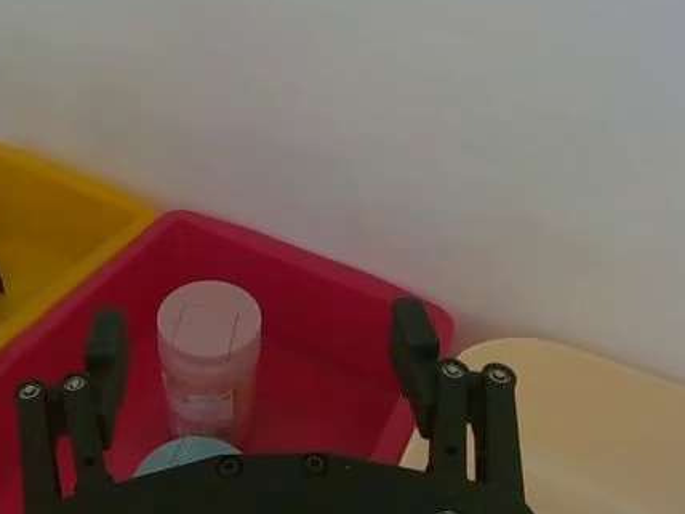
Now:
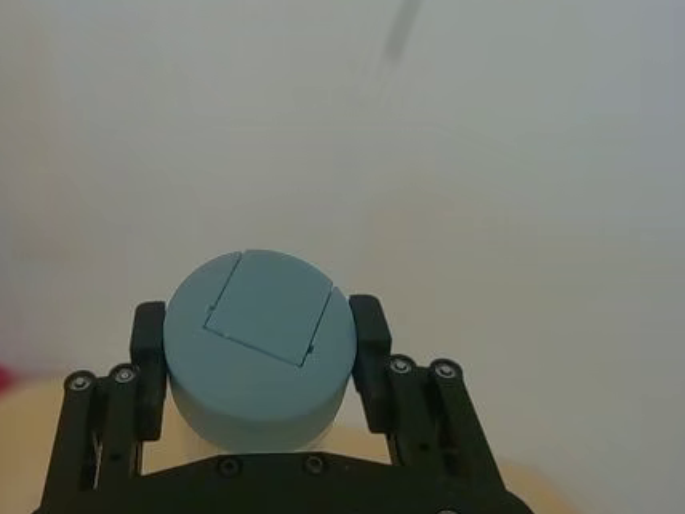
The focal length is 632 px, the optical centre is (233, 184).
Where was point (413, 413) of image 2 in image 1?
on the gripper
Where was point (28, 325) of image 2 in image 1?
[492, 263]
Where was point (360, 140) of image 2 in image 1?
out of view
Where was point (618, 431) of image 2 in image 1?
out of view
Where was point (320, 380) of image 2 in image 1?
moved
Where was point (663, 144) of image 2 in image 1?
out of view
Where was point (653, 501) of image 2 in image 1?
out of view
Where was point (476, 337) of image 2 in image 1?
out of view
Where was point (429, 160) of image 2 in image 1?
out of view
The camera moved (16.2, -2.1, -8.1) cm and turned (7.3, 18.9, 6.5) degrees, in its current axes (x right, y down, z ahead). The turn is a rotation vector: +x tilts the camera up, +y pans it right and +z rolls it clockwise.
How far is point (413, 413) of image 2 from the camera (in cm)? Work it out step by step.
Match in image 1: it moves with the camera, so can't triangulate
Depth by eye ≈ 14.0 cm
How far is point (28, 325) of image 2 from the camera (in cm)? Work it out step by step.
Match in image 1: (492, 263)
Lens distortion: small
Without the rotation = (492, 263) rotated by (-7.3, -18.9, -6.5) degrees = (285, 321)
Shift in x = 285 − 28 = 257 px
Pixels from centre = 285 − 233 = 52 px
Depth = (focal length × move right − pixels from centre × move ahead) / shift = (632 × 16.2 − 52 × (-8.1)) / 257 = (10238.4 − (-421.2)) / 257 = 10659.6 / 257 = 41.5 cm
